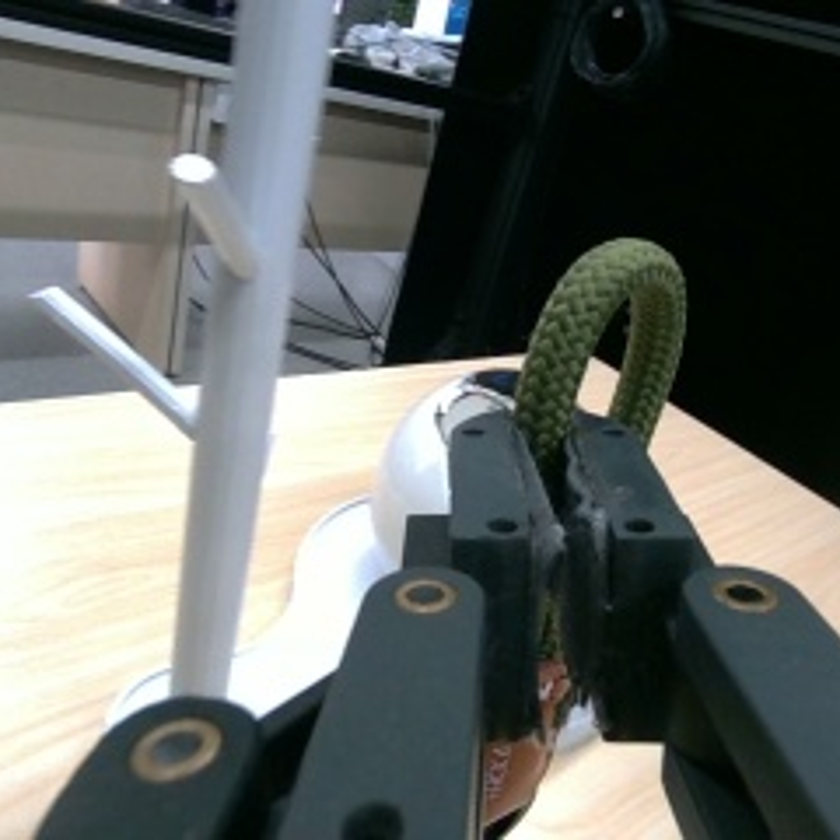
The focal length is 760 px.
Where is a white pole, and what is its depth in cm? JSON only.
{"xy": [281, 43], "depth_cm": 15.3}
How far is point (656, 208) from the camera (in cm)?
133.5
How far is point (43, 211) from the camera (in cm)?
138.6
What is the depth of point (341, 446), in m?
0.48
